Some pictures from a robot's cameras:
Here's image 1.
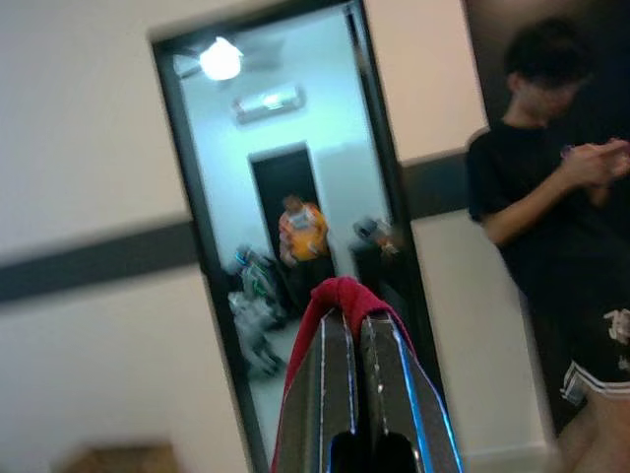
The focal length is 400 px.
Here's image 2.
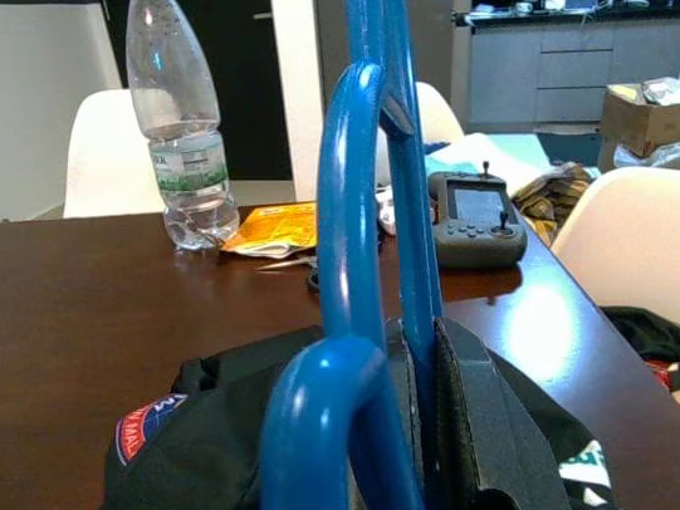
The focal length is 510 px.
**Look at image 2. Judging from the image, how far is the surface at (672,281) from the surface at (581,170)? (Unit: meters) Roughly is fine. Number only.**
0.60

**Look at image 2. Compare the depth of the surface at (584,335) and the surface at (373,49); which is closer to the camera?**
surface at (373,49)

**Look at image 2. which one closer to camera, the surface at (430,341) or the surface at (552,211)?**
surface at (430,341)

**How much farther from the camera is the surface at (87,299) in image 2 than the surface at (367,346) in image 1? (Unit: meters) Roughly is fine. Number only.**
0.43

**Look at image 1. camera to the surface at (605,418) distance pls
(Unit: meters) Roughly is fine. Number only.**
0.99

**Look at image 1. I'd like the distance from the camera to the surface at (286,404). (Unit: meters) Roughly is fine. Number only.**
0.08

